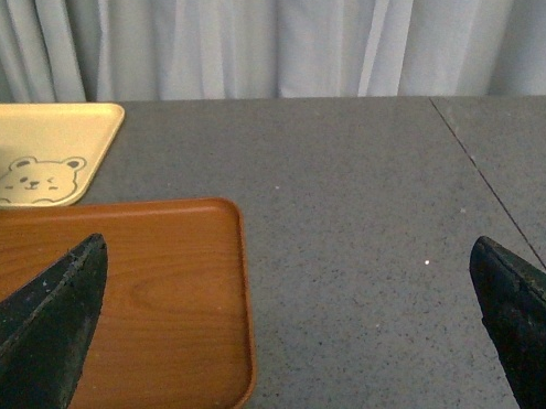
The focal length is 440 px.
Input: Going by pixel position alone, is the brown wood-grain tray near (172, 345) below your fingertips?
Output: Yes.
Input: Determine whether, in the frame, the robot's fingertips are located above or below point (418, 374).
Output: Above.
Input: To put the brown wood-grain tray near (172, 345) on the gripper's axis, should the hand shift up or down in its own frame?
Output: Down.
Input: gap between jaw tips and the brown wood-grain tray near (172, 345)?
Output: 280 millimetres.
